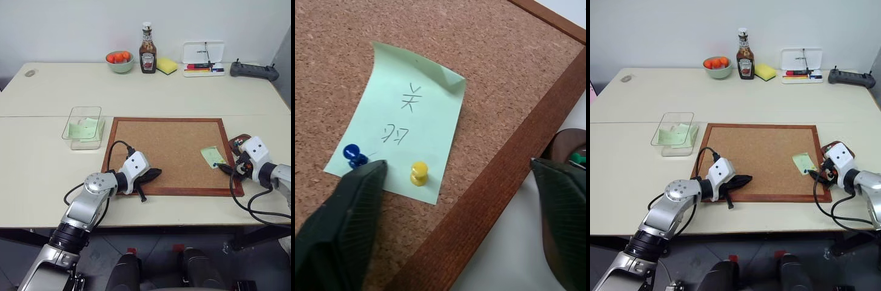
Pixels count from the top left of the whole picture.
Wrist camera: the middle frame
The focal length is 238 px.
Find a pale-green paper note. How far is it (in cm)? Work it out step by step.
Pixel: (405, 112)
Edge pixels: (357, 108), (453, 137)
Size in the image = sqrt((453 - 357)^2 + (137 - 108)^2) = 100 px
Physical size ≈ 5.2 cm
Distance from the camera = focal length * physical size / size in the image = 238 * 5.2 / 100 = 12.4 cm
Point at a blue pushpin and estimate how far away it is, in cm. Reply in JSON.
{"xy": [354, 155], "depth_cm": 9.9}
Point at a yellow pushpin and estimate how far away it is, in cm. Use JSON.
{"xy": [419, 173], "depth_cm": 9.9}
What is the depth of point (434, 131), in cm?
12.2
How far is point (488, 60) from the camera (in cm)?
15.8
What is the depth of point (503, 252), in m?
0.111
